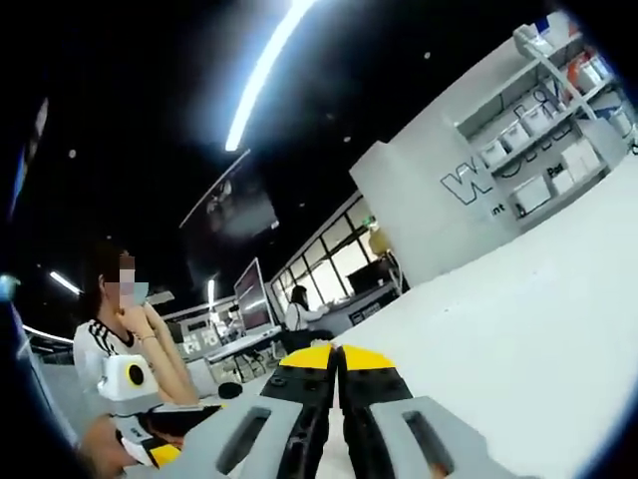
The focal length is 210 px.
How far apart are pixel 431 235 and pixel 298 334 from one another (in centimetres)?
209.8

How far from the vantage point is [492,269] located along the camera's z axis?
51.4cm

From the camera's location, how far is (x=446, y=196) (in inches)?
94.16

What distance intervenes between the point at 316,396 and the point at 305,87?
239.7 centimetres

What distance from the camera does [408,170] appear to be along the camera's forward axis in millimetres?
2656

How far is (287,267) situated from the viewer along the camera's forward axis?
594.2 centimetres

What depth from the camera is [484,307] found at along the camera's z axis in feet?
1.050

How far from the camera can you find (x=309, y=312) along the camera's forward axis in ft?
8.457

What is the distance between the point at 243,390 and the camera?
1.568 ft

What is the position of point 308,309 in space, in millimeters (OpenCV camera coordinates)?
(-298, 772, 2656)

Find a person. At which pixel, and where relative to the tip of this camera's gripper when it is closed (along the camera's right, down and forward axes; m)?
(299,304), offset (-0.420, 0.643, 2.493)

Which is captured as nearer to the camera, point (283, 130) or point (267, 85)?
point (267, 85)

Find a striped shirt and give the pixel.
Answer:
(88, 348)

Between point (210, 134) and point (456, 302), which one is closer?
point (456, 302)

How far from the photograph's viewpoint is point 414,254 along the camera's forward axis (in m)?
2.757

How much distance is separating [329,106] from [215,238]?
83.83 inches

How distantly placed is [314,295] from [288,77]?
194.10 inches

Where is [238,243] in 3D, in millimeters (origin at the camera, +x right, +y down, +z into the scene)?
(-345, -23, 736)

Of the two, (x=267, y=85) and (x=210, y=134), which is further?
(x=210, y=134)
